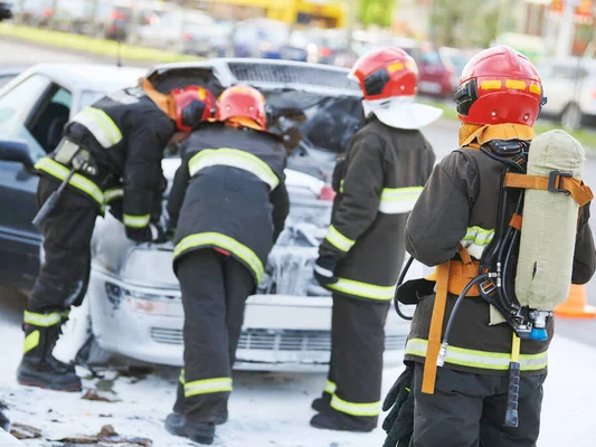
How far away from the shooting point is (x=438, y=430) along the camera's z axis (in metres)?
6.94

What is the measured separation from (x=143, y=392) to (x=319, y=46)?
57.2m

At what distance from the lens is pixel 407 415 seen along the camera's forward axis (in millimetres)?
7506

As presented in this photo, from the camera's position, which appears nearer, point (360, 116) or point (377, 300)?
point (377, 300)

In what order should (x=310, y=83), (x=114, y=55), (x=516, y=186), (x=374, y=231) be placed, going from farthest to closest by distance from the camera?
(x=114, y=55) > (x=310, y=83) > (x=374, y=231) > (x=516, y=186)

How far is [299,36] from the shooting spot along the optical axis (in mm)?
72313

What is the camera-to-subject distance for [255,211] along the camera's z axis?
33.3 feet

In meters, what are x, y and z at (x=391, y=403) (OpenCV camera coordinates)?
(0.33, 0.63, 7.64)

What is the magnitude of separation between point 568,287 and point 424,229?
50cm

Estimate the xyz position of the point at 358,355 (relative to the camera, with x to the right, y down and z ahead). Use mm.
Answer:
(292, 641, 10577)

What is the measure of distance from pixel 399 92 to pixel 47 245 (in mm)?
2001

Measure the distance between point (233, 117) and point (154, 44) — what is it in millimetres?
57183

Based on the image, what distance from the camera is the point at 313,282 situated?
11344 mm

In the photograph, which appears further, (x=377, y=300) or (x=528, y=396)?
(x=377, y=300)

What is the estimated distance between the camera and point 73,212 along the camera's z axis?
36.3 ft

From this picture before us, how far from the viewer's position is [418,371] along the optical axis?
7170 mm

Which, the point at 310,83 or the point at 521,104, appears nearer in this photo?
the point at 521,104

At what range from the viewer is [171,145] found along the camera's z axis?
43.1ft

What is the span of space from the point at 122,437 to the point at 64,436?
0.94 ft

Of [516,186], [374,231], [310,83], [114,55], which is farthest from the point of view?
[114,55]

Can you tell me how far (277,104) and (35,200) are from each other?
1607mm

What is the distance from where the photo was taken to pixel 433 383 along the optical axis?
6994mm

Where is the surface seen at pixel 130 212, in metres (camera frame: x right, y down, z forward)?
(-0.84, -0.05, 10.96)
